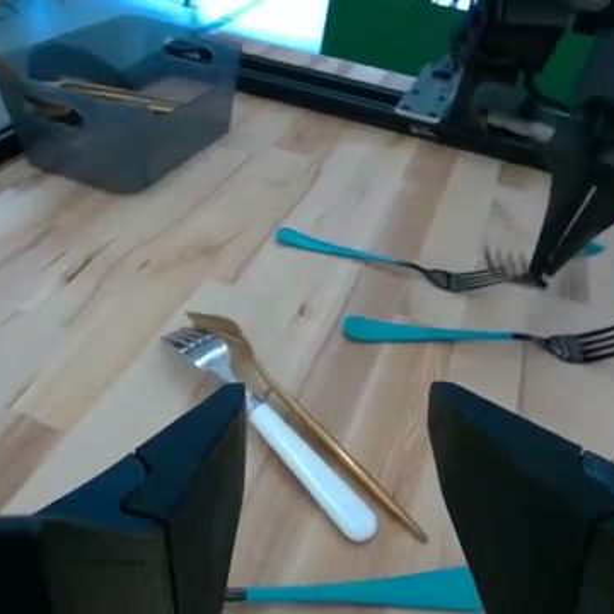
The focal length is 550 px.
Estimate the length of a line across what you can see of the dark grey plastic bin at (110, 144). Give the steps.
Physical size ~ 21.0 cm
Opposite edges: (21, 138), (235, 68)
Size in the image = sqrt((235 - 21)**2 + (138 - 68)**2) = 225 px
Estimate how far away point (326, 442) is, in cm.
29.1
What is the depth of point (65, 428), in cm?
28.6
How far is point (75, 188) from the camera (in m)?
0.455
